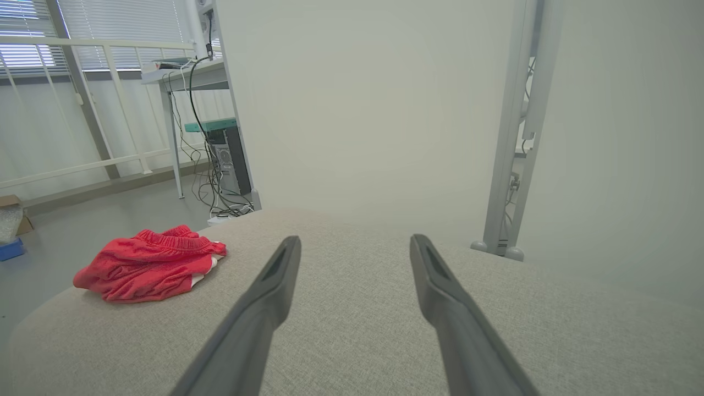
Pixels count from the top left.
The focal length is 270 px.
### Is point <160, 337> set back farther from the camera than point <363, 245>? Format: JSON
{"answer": false}

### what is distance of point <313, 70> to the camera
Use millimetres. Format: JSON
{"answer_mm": 784}

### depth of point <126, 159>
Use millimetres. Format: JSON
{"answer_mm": 1962}

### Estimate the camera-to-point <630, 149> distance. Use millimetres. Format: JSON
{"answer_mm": 443}

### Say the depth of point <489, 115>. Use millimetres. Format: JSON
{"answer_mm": 557}

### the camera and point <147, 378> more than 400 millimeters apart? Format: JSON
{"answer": false}

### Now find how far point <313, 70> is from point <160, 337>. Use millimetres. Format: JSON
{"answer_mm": 757}

